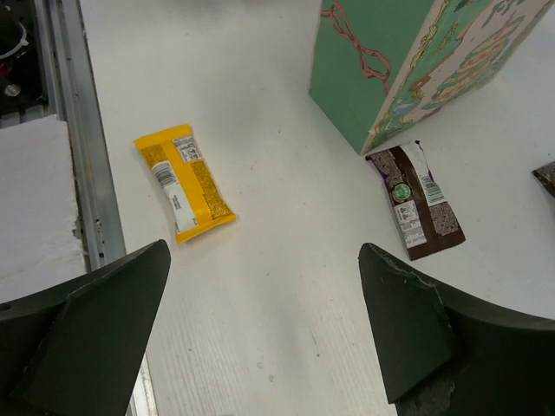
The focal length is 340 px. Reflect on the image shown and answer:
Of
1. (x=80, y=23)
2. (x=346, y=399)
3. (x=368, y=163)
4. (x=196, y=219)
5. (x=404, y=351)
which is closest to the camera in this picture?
(x=404, y=351)

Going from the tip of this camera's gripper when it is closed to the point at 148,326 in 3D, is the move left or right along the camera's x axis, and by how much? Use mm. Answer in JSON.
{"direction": "left", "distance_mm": 43}

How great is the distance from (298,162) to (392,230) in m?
0.127

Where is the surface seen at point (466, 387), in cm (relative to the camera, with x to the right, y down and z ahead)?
(3.8, 3.5, 6.8)

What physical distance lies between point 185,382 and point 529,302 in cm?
34.2

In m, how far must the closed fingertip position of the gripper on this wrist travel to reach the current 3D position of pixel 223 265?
0.209

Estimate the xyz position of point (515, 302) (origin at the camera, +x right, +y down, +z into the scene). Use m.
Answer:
(0.235, 0.088, 0.332)

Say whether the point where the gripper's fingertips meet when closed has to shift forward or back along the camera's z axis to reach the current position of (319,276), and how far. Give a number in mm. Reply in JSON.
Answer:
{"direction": "forward", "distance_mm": 194}

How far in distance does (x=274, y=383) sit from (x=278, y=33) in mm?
429

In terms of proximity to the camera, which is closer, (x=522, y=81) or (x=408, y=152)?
(x=408, y=152)

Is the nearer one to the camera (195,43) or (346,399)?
(346,399)

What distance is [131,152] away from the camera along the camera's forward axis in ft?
1.311

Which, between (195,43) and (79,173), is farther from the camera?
(195,43)

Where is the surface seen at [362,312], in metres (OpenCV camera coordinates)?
(0.082, 0.097, 0.331)

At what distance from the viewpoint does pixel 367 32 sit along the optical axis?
0.263m

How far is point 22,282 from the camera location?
0.346 m

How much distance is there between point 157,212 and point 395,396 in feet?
1.051

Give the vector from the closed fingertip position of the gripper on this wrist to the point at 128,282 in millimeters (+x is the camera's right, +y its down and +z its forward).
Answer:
(-42, 6, -39)

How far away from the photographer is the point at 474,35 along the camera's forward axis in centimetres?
25.9

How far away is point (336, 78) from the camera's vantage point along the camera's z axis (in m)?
0.345

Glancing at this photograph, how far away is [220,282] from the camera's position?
1.126 feet

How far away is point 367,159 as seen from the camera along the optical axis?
387mm

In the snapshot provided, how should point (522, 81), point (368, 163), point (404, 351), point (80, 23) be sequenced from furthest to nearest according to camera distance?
point (80, 23) > point (522, 81) > point (368, 163) > point (404, 351)

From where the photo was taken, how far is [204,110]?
1.372 feet

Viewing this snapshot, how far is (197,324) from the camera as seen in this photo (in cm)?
32.9

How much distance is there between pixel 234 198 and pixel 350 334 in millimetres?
185

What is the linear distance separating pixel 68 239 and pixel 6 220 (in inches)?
3.09
